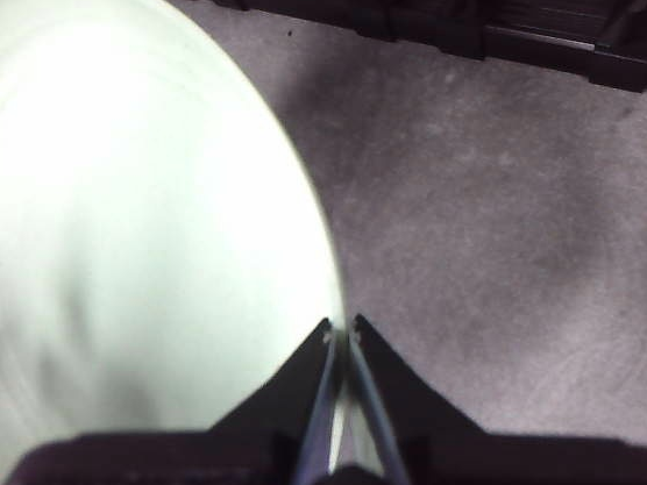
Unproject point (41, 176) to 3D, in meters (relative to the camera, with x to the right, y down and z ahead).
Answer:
(-0.100, -0.024, 0.191)

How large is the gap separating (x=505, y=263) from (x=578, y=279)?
33 mm

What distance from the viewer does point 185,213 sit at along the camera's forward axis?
0.169 m

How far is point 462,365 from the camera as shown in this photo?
25.5 centimetres

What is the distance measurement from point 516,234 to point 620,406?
8.6 cm

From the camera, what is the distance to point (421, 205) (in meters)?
0.272

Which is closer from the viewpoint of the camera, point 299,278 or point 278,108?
point 299,278

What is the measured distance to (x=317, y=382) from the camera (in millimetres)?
96

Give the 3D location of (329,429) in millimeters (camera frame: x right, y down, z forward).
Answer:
(1, 39, 110)

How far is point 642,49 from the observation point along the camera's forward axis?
0.210m

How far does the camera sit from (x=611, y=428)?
0.224 meters

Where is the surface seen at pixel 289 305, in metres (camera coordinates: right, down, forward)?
(-0.010, 0.018, 0.153)

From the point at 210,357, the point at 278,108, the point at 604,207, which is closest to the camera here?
the point at 210,357

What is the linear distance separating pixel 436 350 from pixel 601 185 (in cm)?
10.9

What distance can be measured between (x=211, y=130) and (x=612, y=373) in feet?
0.641

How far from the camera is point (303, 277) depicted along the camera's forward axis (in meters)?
0.148

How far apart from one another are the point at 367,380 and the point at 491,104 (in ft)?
0.669

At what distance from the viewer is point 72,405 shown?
0.207 meters

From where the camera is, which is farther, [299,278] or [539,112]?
[539,112]

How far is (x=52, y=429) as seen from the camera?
8.17 inches

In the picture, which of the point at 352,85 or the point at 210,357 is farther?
the point at 352,85

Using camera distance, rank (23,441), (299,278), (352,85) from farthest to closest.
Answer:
1. (352,85)
2. (23,441)
3. (299,278)

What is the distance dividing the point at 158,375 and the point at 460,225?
156 millimetres
